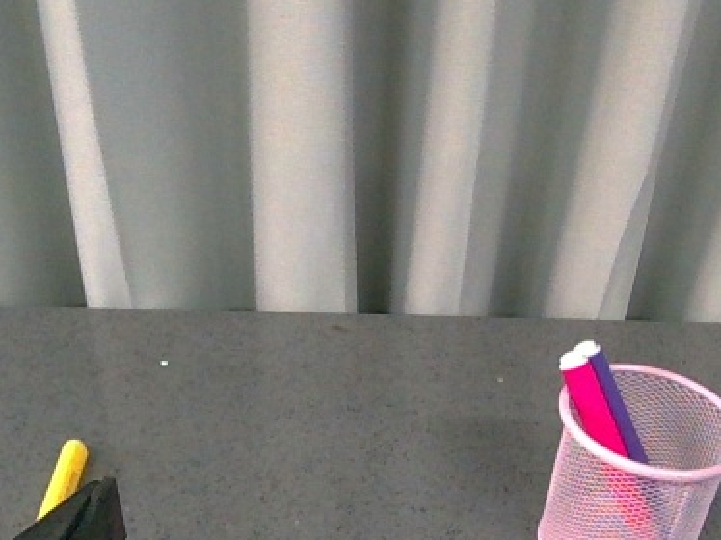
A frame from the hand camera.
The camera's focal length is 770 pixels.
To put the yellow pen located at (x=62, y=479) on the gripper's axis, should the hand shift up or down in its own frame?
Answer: down
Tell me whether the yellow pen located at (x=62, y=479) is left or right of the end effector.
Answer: left
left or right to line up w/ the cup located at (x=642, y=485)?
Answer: right
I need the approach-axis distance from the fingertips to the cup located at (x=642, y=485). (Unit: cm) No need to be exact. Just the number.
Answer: 20
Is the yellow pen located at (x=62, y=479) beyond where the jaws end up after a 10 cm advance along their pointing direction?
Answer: Yes
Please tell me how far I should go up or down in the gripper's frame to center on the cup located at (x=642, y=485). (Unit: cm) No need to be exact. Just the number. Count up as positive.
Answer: -16
